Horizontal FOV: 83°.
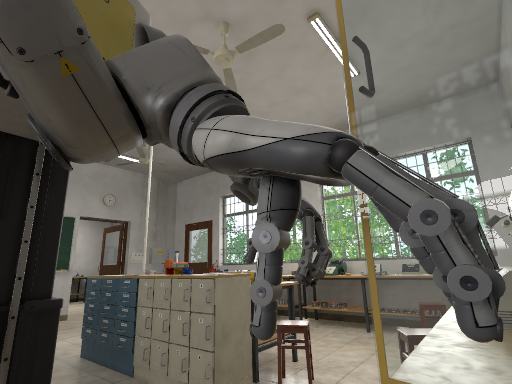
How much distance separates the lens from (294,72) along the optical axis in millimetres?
3909

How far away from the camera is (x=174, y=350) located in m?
2.345

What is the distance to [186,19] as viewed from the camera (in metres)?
3.029

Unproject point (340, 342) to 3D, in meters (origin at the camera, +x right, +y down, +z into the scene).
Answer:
(1.063, 1.894, 3.654)

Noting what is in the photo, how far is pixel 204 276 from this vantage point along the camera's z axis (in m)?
2.284

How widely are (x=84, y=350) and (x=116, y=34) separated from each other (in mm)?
3883

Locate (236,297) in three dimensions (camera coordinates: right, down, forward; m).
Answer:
(-0.159, 0.862, 2.373)

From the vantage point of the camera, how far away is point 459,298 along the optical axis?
4.78 inches

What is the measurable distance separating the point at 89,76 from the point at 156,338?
2783 millimetres

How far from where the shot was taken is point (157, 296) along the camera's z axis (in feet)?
8.560

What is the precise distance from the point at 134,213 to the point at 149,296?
17.308ft

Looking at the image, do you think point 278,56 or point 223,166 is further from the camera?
point 278,56

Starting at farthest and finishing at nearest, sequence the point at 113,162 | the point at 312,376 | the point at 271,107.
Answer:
the point at 113,162 → the point at 271,107 → the point at 312,376

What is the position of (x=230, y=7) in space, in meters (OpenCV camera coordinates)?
(-0.255, -1.845, 2.904)

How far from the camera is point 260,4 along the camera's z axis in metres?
2.880

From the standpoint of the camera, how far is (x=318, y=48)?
3488 mm

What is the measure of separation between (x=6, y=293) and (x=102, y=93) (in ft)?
1.507

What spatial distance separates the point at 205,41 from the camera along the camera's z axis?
3.331 metres

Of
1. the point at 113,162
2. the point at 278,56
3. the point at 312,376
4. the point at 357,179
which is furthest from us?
the point at 113,162

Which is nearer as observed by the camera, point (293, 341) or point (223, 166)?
point (223, 166)

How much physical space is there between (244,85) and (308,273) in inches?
161.41

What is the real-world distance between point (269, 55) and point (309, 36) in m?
0.530

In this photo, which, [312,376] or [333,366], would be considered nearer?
[312,376]
